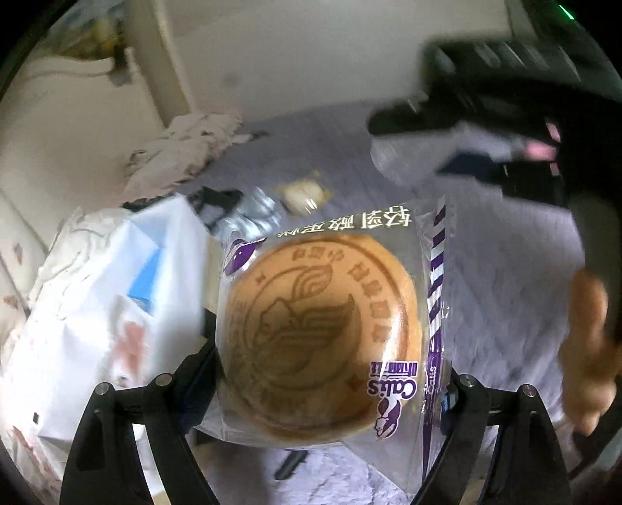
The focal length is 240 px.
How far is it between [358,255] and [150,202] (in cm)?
64.3

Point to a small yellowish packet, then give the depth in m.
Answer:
(303,194), 0.393 m

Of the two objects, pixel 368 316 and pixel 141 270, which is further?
pixel 141 270

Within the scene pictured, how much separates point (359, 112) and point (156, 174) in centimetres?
76.5

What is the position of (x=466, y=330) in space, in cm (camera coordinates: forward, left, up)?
(21.5, -16.1, -7.1)

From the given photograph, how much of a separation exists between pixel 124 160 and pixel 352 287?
101.9 centimetres

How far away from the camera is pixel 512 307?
218 mm

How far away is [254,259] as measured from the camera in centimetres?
9.6

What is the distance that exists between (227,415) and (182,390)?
0.027 metres

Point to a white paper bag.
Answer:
[116, 311]

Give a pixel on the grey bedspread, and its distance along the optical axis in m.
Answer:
(505, 291), 0.238 m

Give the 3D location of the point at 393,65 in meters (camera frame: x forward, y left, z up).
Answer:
(0.805, -0.370, 0.946)

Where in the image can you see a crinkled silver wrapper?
(253, 212)

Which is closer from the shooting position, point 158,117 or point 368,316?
point 368,316

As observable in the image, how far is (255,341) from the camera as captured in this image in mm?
84

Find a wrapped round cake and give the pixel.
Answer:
(323,342)

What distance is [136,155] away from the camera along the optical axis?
0.592 meters

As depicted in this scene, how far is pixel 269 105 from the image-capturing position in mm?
965

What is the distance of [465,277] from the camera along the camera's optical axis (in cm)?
26.7

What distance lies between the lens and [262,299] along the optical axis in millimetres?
87

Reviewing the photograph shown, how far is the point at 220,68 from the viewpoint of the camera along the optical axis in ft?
2.555

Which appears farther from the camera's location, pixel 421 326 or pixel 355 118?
pixel 355 118
